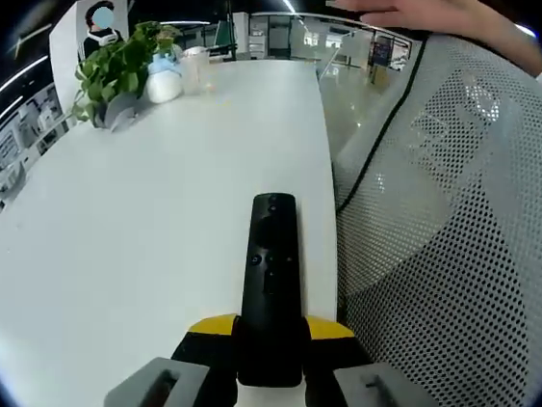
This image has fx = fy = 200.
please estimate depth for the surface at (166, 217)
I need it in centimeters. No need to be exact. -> I'd say 19 cm.
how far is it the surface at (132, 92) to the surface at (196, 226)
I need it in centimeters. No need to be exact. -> About 53 cm apart.
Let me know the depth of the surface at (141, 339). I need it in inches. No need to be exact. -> It's roughly 4 in from the lens.
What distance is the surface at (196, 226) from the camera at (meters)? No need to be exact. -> It's about 0.19 m away.
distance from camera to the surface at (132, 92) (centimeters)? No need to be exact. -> It's about 42 cm away.
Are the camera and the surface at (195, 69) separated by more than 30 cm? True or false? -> true
